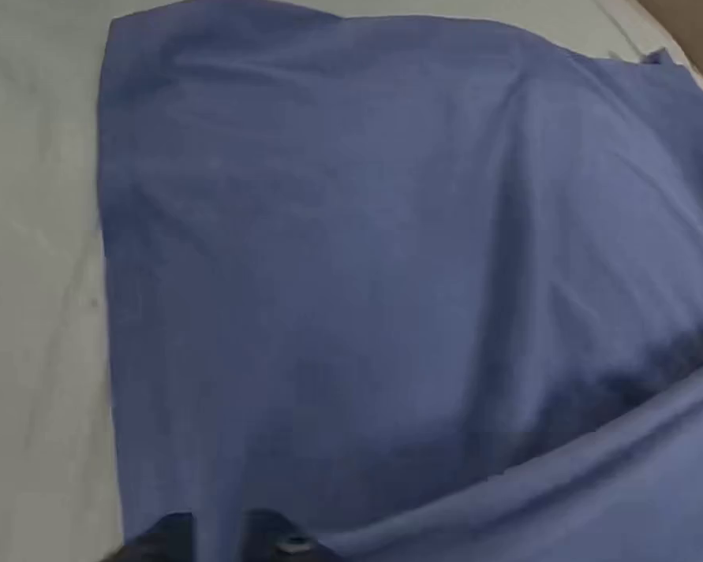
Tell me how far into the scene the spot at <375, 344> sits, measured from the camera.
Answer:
174 millimetres
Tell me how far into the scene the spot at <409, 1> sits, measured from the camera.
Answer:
329 millimetres
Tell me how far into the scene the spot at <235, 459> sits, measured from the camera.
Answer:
139 millimetres
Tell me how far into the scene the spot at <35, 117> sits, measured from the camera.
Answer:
181 millimetres
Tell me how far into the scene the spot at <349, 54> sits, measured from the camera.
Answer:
263 millimetres
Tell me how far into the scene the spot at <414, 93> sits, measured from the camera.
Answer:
260 millimetres
